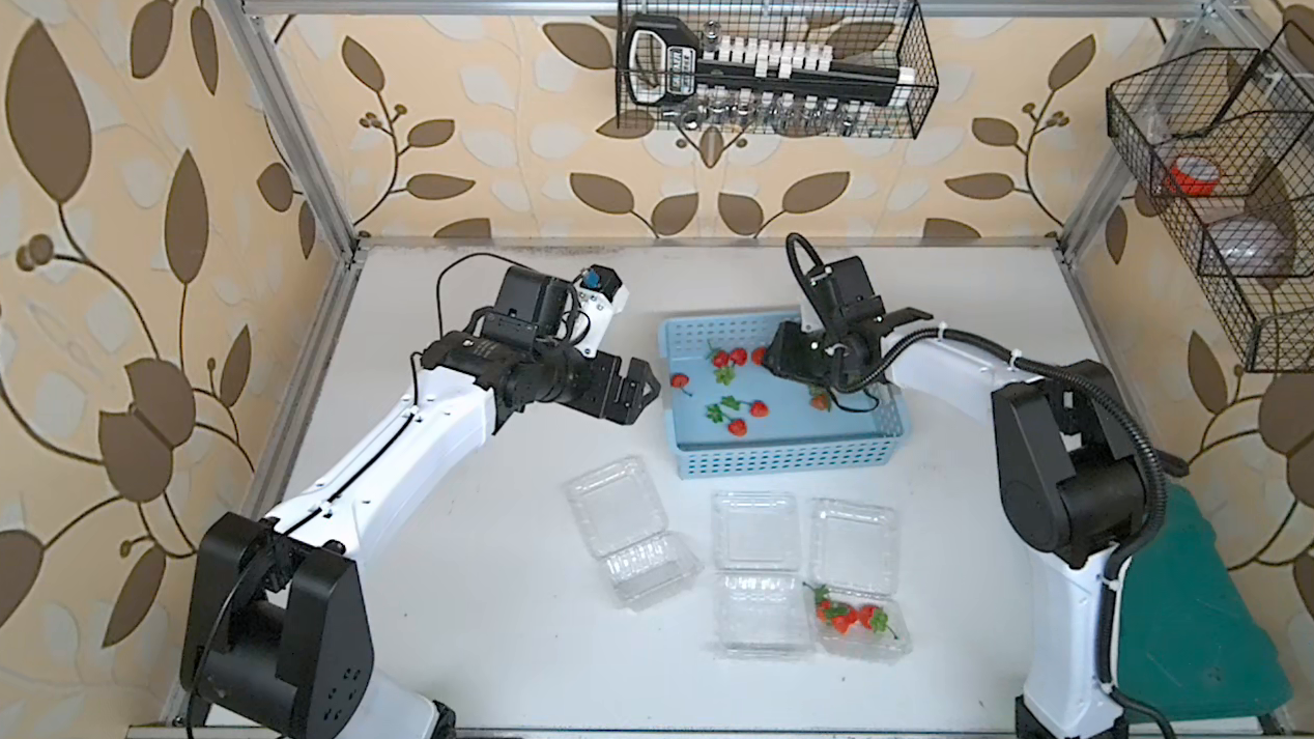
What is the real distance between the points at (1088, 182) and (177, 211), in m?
1.25
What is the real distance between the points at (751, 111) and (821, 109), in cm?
8.1
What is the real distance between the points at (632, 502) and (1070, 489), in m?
0.53
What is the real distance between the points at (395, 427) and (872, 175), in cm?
87.3
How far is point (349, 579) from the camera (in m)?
0.43
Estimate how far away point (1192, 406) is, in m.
0.99
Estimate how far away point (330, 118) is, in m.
1.11
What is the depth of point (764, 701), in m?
0.82
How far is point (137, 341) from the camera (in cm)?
80.4
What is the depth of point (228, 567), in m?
0.44
